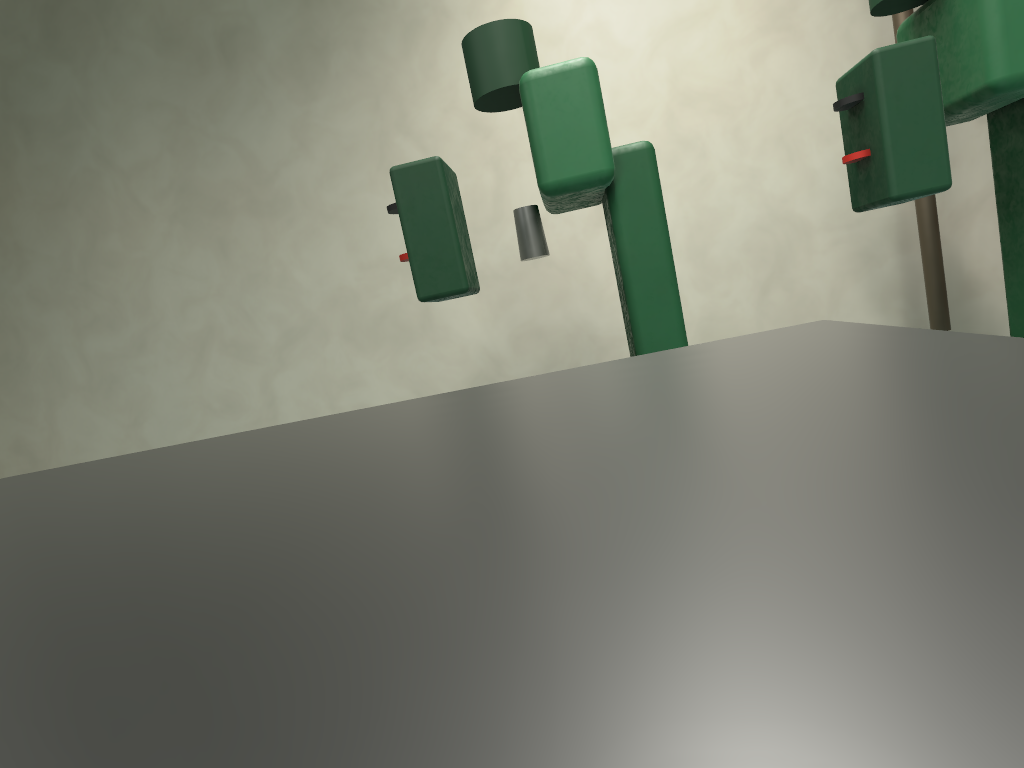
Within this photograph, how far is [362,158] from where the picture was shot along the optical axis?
3847 mm

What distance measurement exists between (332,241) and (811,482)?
4.079 m

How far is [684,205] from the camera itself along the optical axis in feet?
12.123

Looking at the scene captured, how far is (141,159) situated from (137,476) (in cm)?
440.3

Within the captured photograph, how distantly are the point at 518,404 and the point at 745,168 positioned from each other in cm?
372.2

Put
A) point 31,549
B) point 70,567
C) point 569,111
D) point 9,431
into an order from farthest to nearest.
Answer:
point 9,431, point 569,111, point 31,549, point 70,567

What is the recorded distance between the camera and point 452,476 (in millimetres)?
269

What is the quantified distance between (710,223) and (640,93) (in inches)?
34.60

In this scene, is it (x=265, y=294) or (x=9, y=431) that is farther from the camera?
(x=9, y=431)

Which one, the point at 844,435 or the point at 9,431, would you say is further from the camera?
the point at 9,431

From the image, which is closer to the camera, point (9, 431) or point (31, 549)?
point (31, 549)

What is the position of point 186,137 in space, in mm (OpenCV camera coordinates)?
(-2108, -1596, 3940)

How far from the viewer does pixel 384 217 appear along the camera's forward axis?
3885 mm

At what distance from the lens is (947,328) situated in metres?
3.461

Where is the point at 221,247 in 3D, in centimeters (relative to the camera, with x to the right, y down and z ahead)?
(-191.9, -90.2, 402.0)

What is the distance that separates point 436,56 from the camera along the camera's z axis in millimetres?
3716

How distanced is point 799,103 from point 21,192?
503.0 centimetres

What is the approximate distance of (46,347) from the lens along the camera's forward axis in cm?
424.6

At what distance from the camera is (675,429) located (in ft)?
0.886

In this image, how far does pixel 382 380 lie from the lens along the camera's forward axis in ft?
13.250

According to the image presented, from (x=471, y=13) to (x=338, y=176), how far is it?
1.270 m

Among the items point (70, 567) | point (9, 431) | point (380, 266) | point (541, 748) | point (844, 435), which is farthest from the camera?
point (9, 431)

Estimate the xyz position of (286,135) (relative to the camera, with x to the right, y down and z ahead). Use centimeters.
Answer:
(-143.6, -158.2, 387.4)
